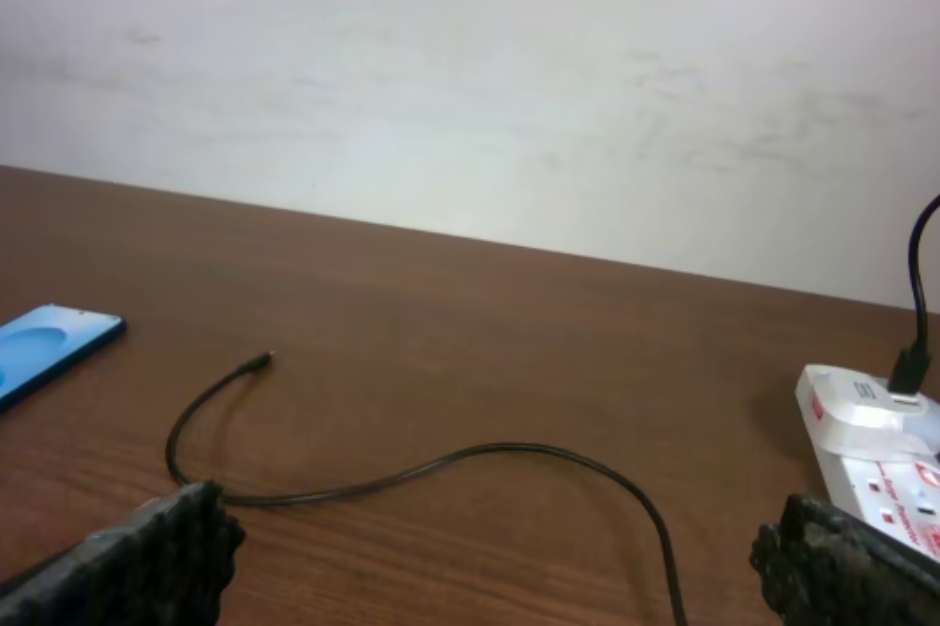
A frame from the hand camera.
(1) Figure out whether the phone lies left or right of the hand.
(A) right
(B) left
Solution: B
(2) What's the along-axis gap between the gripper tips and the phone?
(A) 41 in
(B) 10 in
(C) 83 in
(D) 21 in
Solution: B
